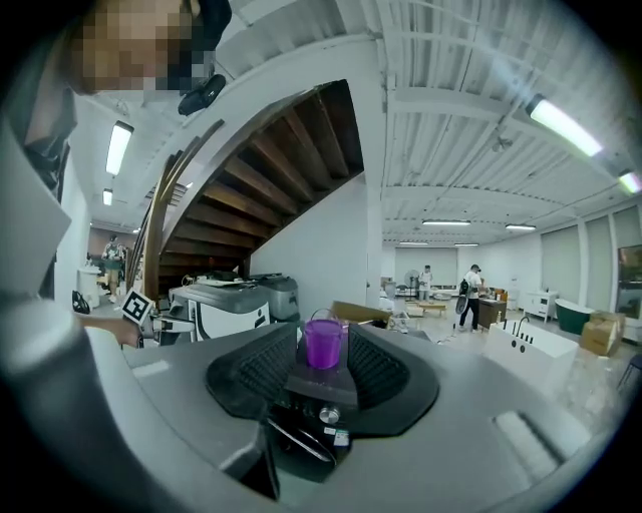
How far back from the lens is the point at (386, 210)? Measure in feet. 10.8ft, roughly.
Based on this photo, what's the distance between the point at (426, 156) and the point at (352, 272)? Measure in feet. Straight line: 5.6ft.
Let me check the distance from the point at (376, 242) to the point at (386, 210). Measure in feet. It comes to 5.2ft.
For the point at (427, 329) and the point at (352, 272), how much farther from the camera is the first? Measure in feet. Close to 3.5ft.
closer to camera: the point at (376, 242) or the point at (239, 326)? That would be the point at (239, 326).
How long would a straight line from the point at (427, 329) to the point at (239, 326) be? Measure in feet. It comes to 12.6ft.
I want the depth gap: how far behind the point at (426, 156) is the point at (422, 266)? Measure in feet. Roughly 10.5ft.
